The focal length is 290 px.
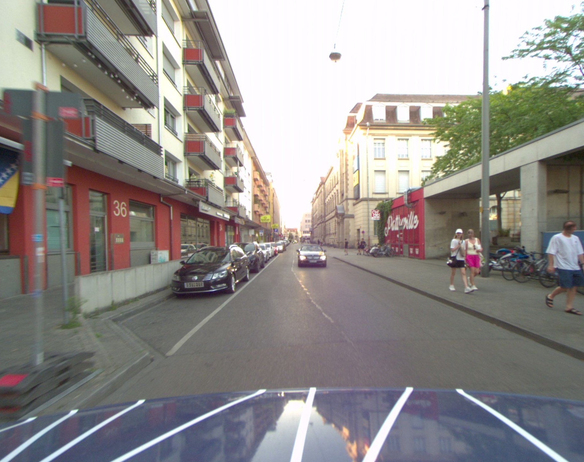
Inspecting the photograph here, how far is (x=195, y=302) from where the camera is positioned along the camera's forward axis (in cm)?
851

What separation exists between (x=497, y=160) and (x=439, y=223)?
7.52 m

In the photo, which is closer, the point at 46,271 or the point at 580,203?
the point at 46,271

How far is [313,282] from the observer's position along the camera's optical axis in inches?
442

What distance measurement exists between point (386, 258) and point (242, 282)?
47.7 ft

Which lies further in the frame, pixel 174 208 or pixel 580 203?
pixel 174 208

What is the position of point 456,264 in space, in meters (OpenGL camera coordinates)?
(4.61, -0.93, -7.56)

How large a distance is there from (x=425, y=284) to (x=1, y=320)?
11.0 metres

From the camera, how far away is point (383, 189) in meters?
39.8

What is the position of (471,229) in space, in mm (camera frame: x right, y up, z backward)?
(12374, 118, -18706)

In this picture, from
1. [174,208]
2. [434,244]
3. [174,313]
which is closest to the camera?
[174,313]

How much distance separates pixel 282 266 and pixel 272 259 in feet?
24.7

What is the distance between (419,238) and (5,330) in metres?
20.1

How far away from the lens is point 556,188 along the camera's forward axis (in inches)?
401

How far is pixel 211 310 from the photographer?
7473 millimetres

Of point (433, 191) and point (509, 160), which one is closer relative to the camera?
point (509, 160)

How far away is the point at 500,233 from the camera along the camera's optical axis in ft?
62.0

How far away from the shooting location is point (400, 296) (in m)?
8.26

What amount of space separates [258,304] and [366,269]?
9.15m

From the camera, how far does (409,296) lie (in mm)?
8266

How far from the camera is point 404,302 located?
734 centimetres

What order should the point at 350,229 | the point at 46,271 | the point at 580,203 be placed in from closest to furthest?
the point at 46,271 → the point at 580,203 → the point at 350,229

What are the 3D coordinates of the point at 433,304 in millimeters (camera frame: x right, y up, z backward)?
(3780, -1945, -7234)
